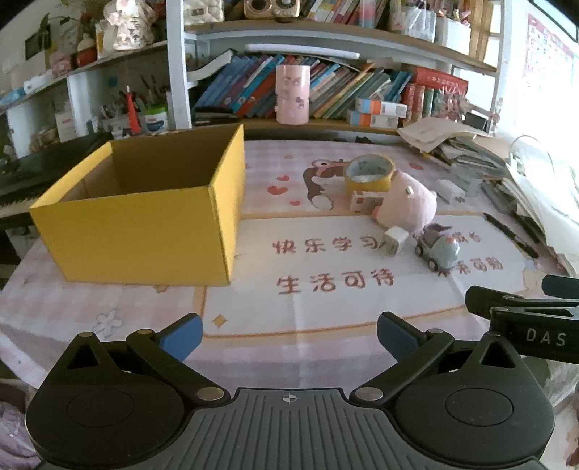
Determine whether the surface at (184, 210) or the surface at (478, 229) is closer to the camera.
the surface at (184, 210)
How far from the camera would you say the surface at (418, 89) is?
approx. 66.8 centimetres
Which is farther out, the surface at (350, 139) or the surface at (423, 122)?
the surface at (350, 139)
